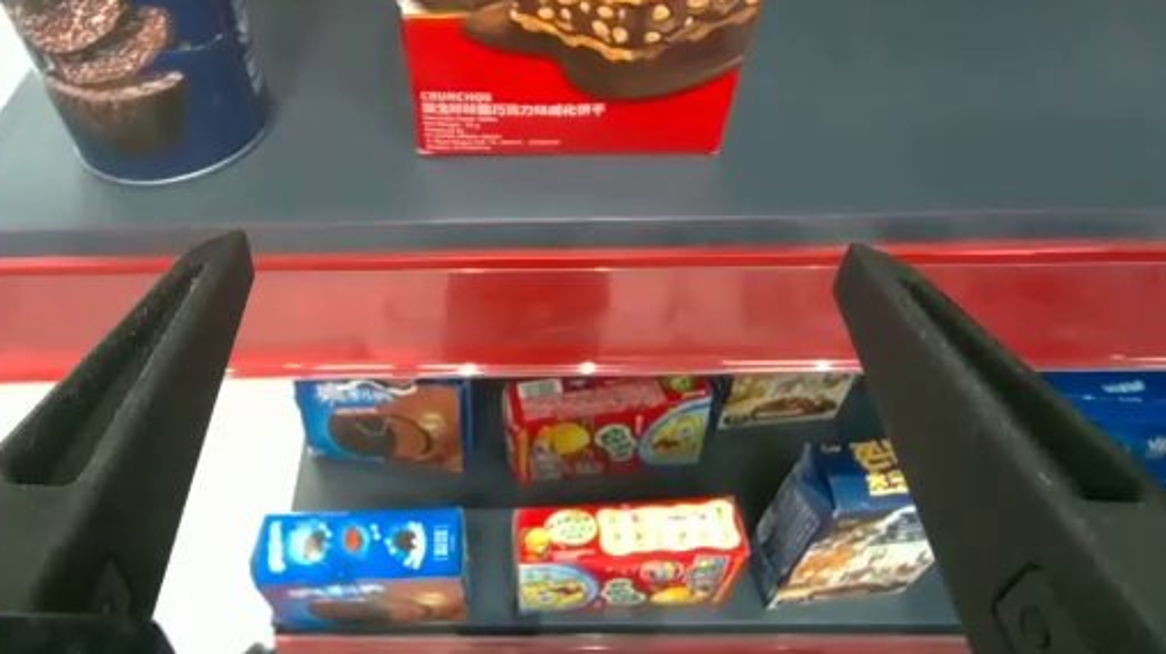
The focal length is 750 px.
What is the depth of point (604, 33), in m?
0.202
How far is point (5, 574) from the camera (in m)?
0.067
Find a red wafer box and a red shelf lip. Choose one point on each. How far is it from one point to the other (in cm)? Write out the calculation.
Red wafer box: pixel (625, 554), depth ≈ 49.5 cm
Red shelf lip: pixel (1093, 306), depth ≈ 20.8 cm
Gap in the image plane ≈ 18.1 cm
Depth gap = 49.5 - 20.8 = 28.7 cm
Total distance = √(gap in the image plane² + depth gap²) = √(18.1² + 28.7²) = 33.9 cm
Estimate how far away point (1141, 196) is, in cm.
21.2
